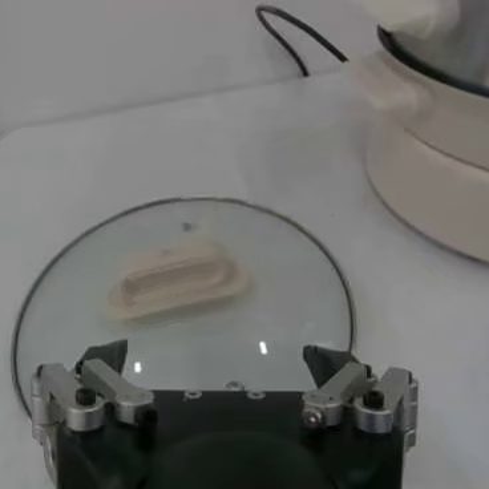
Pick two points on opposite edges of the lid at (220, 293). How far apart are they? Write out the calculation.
True span ≈ 27.9 cm
Edge pixels: (28, 295), (348, 293)
Apparent span = √((348 − 28)² + (295 − 293)²) = 320 px
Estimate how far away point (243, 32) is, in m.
0.59
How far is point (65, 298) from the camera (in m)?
0.38
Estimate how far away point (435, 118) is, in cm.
33.3
